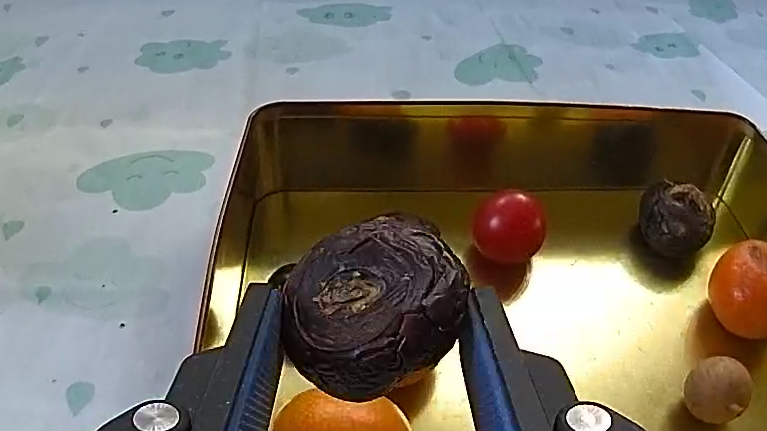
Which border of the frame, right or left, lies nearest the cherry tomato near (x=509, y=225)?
right
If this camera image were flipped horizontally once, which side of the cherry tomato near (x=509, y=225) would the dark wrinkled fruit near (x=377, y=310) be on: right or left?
right
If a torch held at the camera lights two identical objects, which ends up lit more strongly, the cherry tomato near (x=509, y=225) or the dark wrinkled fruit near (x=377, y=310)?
the dark wrinkled fruit
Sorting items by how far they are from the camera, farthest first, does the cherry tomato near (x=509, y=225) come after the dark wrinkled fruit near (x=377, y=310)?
no
